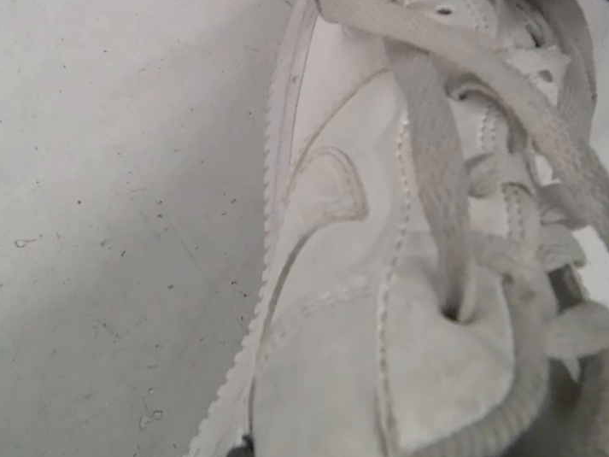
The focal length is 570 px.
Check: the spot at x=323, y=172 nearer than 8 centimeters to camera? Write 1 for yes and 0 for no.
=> 0
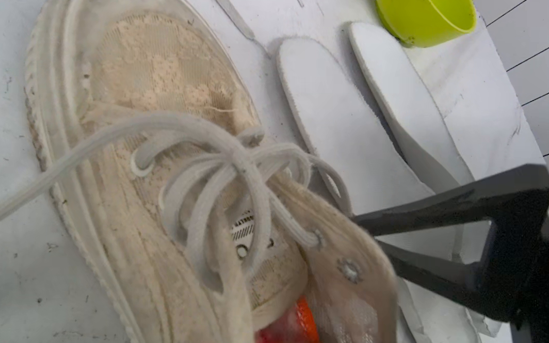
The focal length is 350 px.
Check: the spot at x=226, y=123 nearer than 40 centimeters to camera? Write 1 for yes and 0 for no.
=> 1
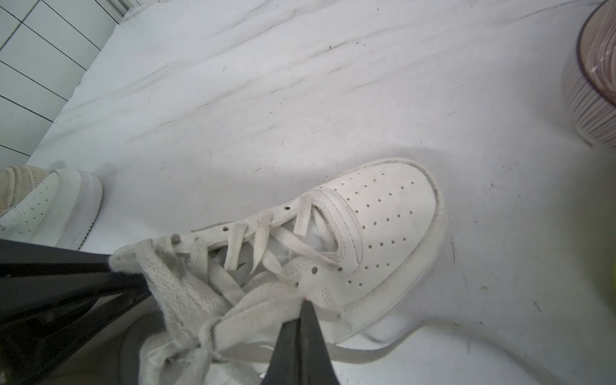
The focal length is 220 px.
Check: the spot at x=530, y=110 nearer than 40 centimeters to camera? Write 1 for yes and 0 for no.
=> 1
